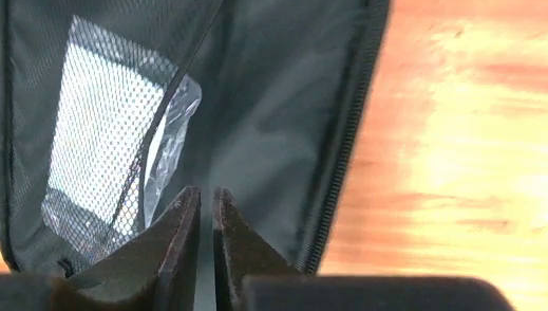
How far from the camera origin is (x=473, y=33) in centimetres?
30.1

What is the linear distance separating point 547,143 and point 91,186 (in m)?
0.29

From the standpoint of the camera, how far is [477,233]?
340mm

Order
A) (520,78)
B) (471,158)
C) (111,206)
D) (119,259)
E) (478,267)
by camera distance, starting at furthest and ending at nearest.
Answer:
(478,267) > (471,158) > (520,78) > (111,206) > (119,259)

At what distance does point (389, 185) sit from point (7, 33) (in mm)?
274

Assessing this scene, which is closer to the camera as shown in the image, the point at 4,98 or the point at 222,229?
the point at 222,229

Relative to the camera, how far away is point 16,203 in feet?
0.93

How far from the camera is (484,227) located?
0.34 metres

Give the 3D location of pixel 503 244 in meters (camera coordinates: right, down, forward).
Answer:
(0.159, 0.062, 0.339)

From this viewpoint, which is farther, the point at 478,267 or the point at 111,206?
the point at 478,267

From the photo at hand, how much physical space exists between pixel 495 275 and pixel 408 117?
0.13m

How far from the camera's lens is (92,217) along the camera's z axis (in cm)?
25.4

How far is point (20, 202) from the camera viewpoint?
281mm

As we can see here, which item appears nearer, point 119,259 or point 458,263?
point 119,259

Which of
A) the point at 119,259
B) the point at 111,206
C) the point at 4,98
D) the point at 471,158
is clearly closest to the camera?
the point at 119,259

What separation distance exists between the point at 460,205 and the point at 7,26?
0.32 metres

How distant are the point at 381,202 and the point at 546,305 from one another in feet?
0.44

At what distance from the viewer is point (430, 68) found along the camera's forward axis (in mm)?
312

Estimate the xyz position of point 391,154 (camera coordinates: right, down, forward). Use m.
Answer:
(0.082, -0.001, 0.335)

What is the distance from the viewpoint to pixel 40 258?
0.29 metres

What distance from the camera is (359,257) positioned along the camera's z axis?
1.194ft

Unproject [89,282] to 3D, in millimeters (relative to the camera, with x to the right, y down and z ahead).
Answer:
(-31, 21, 72)

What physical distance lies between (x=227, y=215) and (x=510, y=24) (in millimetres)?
258
